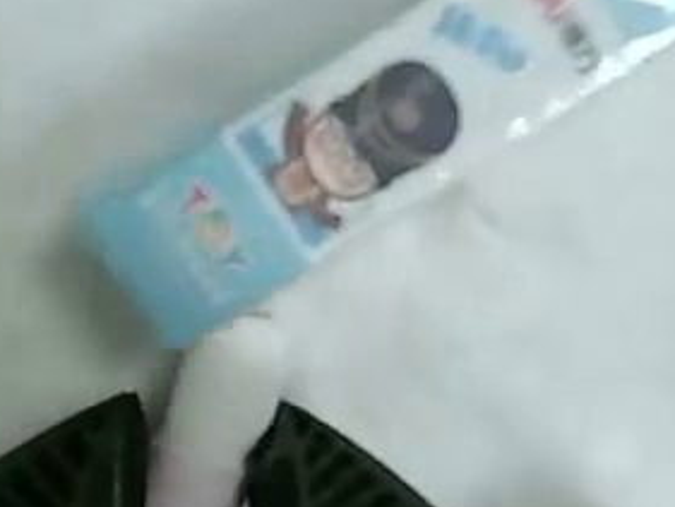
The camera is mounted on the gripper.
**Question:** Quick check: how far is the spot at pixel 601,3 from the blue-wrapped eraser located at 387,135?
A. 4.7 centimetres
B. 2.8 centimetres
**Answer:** B. 2.8 centimetres

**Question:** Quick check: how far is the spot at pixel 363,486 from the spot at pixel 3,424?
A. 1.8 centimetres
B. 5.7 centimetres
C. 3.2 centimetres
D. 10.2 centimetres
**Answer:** B. 5.7 centimetres

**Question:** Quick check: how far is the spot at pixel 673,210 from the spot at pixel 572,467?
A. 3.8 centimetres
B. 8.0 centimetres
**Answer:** A. 3.8 centimetres

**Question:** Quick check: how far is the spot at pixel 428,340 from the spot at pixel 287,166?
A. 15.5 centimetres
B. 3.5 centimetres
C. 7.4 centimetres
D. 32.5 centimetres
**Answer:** B. 3.5 centimetres

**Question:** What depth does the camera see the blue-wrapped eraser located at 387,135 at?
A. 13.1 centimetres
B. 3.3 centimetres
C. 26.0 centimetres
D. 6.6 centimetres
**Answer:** A. 13.1 centimetres

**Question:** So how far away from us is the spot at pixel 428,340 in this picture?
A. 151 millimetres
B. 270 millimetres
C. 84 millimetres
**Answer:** A. 151 millimetres

